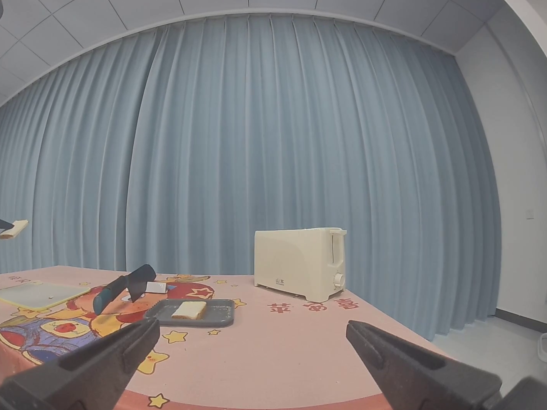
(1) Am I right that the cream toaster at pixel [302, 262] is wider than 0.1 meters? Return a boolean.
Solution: True
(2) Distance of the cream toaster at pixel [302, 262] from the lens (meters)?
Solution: 0.427 meters
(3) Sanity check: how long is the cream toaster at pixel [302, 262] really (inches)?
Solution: 9.1 inches
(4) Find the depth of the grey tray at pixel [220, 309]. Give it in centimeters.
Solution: 36.4 centimeters
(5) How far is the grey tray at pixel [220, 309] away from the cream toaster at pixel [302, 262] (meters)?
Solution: 0.197 meters
